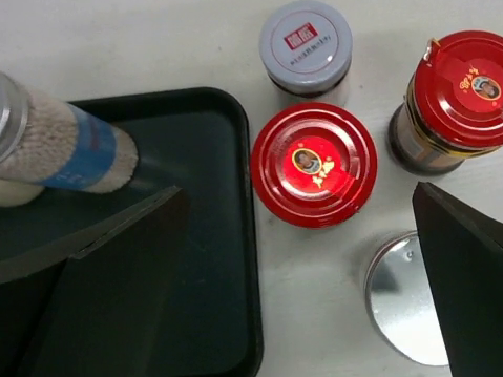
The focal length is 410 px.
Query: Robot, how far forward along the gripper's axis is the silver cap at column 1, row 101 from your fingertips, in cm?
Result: 7 centimetres
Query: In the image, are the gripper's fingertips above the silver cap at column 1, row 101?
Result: nope
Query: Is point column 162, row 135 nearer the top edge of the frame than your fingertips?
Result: yep
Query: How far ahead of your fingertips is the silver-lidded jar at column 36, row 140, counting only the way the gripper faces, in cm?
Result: 7 centimetres
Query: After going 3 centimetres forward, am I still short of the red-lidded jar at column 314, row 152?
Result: yep
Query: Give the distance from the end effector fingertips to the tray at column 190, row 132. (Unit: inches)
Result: 9 inches
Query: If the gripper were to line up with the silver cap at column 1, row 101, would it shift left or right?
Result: left
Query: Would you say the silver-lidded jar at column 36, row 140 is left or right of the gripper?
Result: left
